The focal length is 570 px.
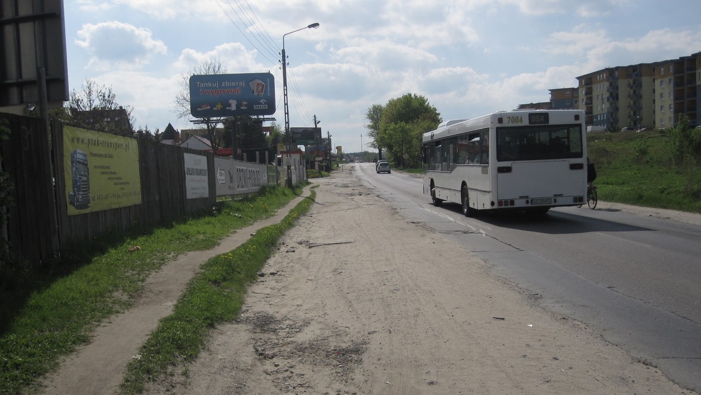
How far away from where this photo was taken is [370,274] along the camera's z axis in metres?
9.41

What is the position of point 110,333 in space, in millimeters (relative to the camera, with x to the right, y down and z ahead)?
(-2429, 1373, 5746)

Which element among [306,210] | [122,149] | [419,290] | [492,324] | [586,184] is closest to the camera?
[492,324]

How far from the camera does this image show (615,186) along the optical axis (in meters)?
25.0

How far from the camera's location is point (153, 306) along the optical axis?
22.7ft

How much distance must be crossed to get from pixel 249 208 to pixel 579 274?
13955 millimetres

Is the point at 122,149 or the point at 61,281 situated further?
the point at 122,149

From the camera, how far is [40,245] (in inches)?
309

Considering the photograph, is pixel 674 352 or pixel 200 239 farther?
pixel 200 239

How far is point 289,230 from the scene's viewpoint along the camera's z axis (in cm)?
1662

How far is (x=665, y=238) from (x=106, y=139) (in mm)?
11399

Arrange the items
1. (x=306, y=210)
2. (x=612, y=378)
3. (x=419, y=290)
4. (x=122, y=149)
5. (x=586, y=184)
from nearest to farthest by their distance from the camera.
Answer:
(x=612, y=378), (x=419, y=290), (x=122, y=149), (x=586, y=184), (x=306, y=210)

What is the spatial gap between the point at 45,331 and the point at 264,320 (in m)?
2.49

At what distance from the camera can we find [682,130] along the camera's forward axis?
3167 centimetres

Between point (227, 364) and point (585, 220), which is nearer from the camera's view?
point (227, 364)

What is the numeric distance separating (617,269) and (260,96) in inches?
1416

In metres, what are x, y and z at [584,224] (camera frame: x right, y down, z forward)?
(6.14, 0.71, 14.93)

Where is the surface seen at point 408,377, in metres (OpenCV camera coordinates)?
(0.49, 1.55, 4.89)

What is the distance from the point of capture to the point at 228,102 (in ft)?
138

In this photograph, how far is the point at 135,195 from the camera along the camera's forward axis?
1192cm

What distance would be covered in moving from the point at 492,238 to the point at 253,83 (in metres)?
31.9

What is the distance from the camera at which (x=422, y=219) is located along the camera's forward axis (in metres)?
17.9

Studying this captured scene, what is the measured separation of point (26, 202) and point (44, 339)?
3177mm
